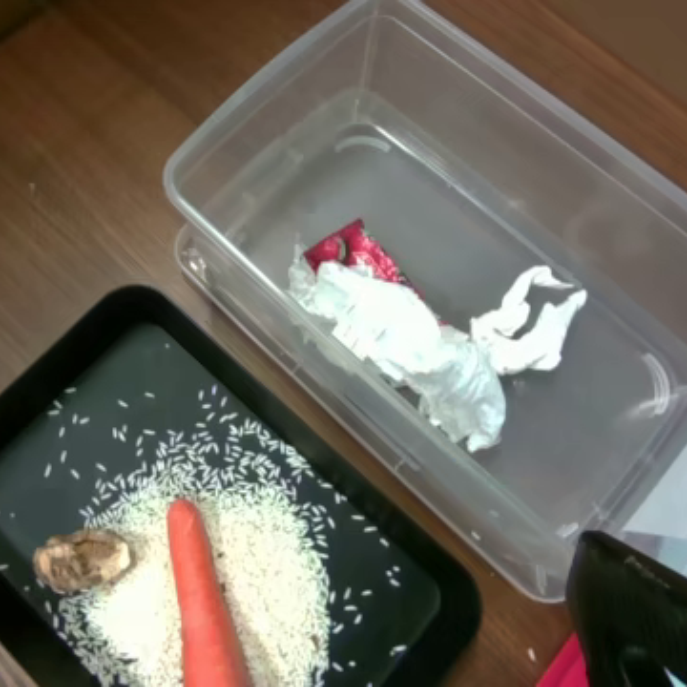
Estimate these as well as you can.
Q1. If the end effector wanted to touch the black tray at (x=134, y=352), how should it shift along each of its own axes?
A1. Left 88 mm / down 104 mm / forward 278 mm.

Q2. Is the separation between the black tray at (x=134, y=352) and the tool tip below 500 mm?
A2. Yes.

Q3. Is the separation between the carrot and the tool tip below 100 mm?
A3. No.

